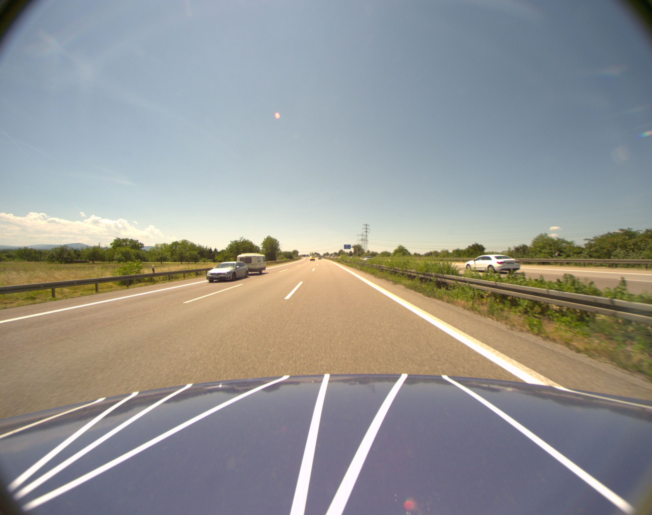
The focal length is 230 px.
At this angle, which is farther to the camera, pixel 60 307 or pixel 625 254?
pixel 625 254

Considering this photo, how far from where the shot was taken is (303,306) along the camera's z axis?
25.5 ft

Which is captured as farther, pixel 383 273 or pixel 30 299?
pixel 383 273

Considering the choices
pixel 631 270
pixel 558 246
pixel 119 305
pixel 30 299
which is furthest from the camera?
pixel 558 246

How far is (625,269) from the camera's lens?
17.6m

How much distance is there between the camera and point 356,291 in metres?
10.7

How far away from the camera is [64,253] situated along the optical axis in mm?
77832

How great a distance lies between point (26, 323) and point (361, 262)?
28145 mm

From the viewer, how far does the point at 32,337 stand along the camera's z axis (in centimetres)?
540

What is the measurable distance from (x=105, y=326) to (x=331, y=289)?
8.29 m

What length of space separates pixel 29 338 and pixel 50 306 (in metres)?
5.97

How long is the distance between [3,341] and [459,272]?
13.4 m

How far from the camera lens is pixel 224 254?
223ft

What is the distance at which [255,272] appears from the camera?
22.5 metres

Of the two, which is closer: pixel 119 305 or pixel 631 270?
pixel 119 305

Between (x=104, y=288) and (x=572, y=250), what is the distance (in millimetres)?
42444

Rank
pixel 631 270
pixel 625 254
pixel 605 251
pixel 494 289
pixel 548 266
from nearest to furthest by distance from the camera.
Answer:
pixel 494 289 < pixel 548 266 < pixel 631 270 < pixel 625 254 < pixel 605 251

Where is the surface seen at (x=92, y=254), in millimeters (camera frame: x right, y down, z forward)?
(-76482, -1833, 74473)

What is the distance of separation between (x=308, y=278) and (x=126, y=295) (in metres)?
10.8

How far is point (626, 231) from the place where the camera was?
6229 cm

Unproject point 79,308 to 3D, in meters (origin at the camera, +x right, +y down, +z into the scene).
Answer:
(-9.41, 1.85, 8.69)

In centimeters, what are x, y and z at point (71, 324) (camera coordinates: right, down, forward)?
(-726, 183, 650)

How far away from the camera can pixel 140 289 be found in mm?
14354
